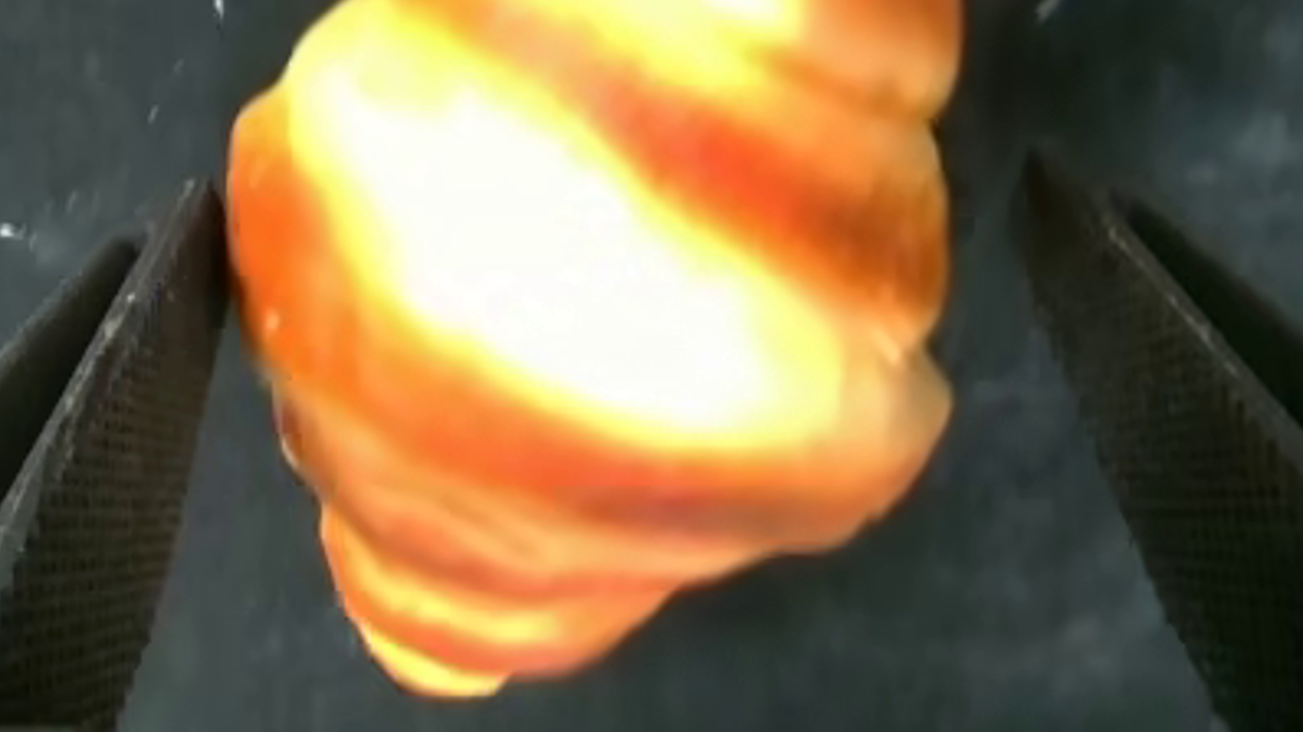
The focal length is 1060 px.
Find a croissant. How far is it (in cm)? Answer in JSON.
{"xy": [589, 198], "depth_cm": 8.6}
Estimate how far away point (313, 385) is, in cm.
9.6
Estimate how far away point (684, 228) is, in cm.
8.6
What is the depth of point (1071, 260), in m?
0.105
